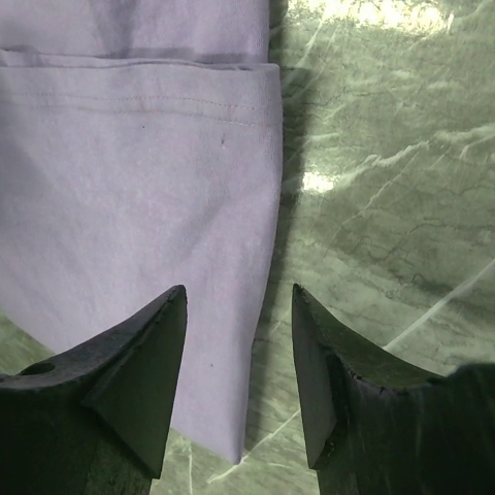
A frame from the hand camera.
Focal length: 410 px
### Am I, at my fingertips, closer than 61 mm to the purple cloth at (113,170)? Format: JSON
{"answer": false}

